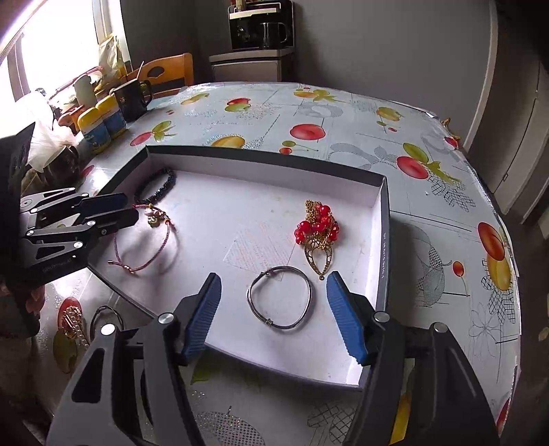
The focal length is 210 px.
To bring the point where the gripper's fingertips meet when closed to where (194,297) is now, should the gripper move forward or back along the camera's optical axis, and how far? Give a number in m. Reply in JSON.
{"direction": "back", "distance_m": 0.044}

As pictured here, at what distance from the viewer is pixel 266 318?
0.447 feet

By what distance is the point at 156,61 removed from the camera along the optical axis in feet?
1.80

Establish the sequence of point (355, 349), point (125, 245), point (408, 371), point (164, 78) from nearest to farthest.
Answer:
point (355, 349) → point (408, 371) → point (125, 245) → point (164, 78)

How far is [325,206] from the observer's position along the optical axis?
0.580 ft

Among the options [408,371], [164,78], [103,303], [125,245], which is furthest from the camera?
[164,78]

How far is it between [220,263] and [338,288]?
101 millimetres

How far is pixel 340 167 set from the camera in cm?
17.9

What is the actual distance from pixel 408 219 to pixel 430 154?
18.6cm

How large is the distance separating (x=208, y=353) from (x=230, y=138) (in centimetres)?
28.6

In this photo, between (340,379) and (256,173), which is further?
(256,173)

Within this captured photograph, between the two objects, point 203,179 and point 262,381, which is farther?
point 203,179

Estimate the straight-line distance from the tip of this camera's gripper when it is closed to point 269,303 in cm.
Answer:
2.4

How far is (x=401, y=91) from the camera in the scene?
0.92 metres

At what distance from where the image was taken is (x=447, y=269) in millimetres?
145

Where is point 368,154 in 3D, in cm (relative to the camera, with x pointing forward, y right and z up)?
(25.7, 13.2, 9.7)

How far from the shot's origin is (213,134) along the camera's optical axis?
315 millimetres

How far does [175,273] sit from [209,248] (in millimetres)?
37

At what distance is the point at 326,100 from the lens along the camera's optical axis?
1.297 feet

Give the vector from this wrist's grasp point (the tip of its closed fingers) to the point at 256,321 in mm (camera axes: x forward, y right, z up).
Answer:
(6, -12, -31)

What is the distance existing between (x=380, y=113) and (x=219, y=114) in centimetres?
33.8

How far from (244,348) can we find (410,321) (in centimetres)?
12.5

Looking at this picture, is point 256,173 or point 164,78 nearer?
point 256,173

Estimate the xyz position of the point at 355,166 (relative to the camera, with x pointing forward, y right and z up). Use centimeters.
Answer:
(24.1, 10.3, 7.3)

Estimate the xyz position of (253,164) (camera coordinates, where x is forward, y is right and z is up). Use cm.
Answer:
(20.8, -1.9, 6.2)

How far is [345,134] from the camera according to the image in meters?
0.29

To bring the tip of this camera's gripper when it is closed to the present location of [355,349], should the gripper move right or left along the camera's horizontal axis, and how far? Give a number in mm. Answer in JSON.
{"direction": "right", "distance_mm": 31}
